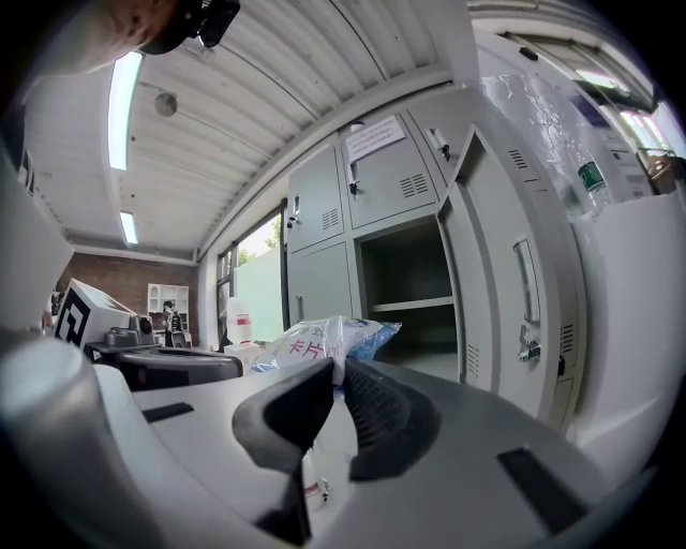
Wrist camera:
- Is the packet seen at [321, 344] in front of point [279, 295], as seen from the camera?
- yes
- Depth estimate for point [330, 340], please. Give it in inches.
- 5.0in
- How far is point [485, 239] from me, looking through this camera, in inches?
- 7.8in
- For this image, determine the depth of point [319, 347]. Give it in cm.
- 12.6cm
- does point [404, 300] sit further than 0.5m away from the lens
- yes
